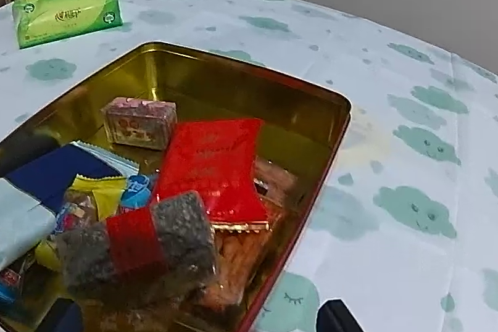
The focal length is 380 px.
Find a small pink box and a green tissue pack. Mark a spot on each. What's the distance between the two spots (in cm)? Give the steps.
Small pink box: at (139, 121), depth ~ 26.1 cm
Green tissue pack: at (66, 10), depth ~ 40.1 cm
Gap in the image plane ~ 21.1 cm
Depth gap = 40.1 - 26.1 = 14.0 cm
Straight-line distance = sqrt(gap in the image plane**2 + depth gap**2) = sqrt(21.1**2 + 14.0**2) = 25.3 cm
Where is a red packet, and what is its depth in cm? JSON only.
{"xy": [211, 168], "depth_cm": 20.0}
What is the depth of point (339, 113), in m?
0.249
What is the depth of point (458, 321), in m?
0.183
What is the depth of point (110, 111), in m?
0.263
